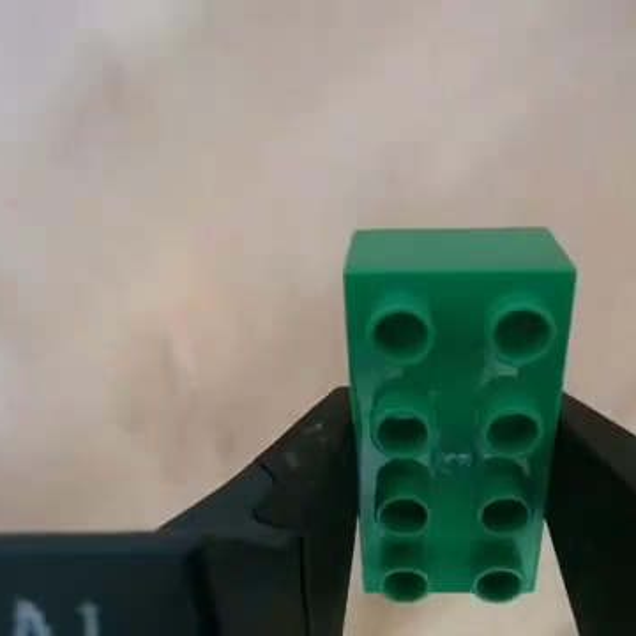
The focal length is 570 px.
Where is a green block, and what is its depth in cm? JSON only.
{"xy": [458, 292], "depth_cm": 7.6}
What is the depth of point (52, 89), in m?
0.18
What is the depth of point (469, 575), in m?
0.10
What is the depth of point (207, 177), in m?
0.19
